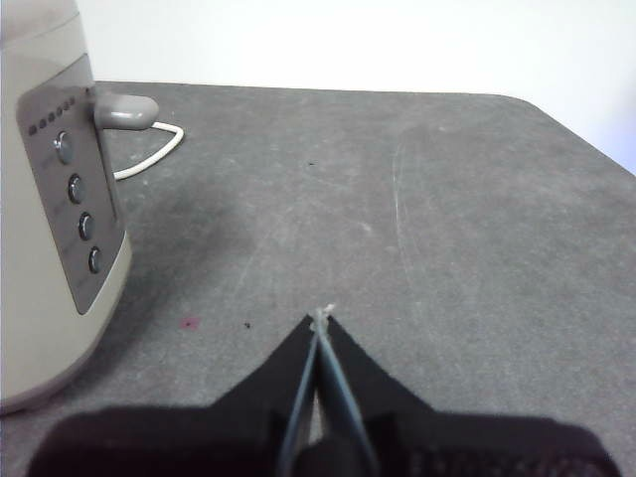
1. My fingers vs the toaster near (45,249): how far apart, left to right?
left 119 millimetres
2. how far do I still have to push forward to be even with the toaster near (45,249)
~61 millimetres
